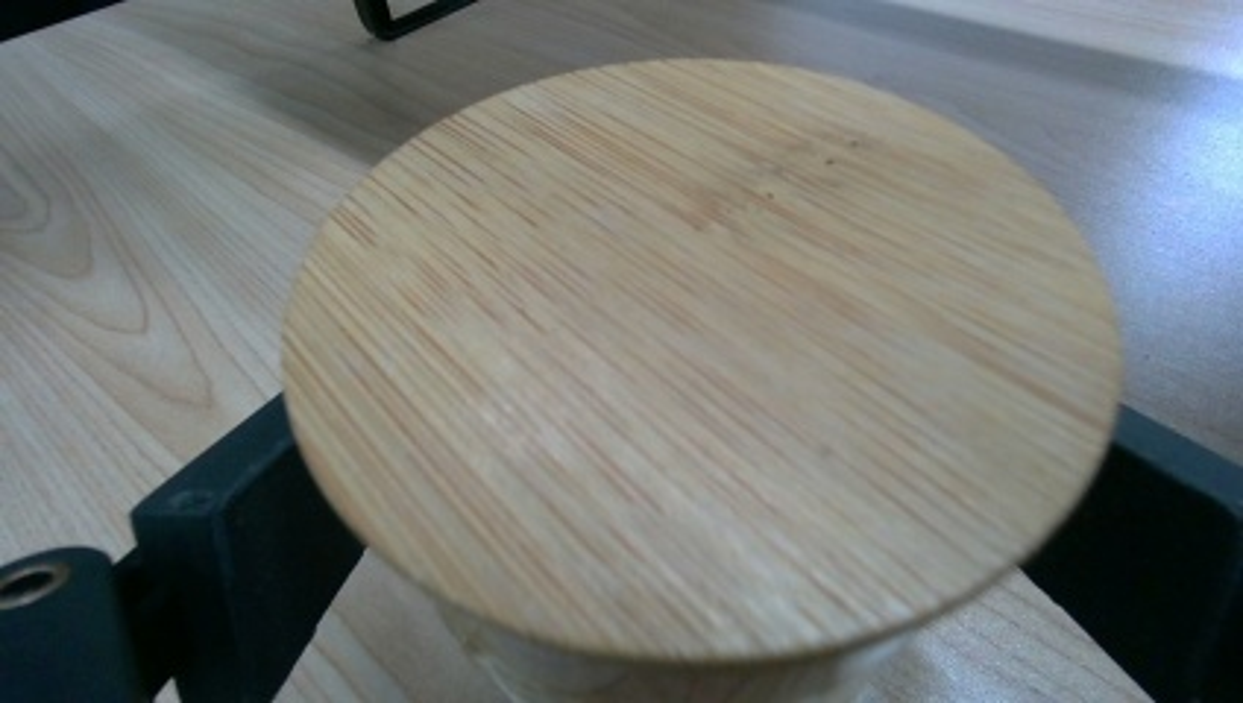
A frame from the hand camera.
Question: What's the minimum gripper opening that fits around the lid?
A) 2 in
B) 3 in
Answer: B

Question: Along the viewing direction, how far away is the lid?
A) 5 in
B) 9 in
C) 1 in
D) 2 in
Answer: D

